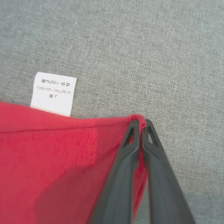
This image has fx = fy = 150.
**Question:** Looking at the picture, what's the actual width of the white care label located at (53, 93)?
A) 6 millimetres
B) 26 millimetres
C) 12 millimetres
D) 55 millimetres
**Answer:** B

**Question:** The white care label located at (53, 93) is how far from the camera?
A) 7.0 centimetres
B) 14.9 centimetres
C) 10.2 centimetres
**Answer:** C

